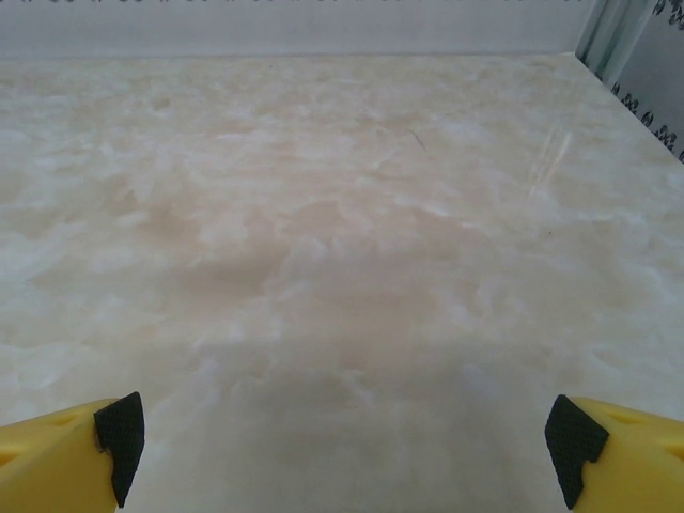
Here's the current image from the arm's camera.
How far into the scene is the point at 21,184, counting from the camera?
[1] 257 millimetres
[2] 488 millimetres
[1]

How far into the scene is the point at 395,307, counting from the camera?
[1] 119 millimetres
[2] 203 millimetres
[2]

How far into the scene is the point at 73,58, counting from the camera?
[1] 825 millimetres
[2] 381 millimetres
[2]

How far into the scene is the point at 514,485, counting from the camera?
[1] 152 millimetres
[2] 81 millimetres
[1]

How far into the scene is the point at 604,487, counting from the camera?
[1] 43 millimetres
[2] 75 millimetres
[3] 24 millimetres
[2]

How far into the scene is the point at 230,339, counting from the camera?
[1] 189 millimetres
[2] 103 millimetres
[1]

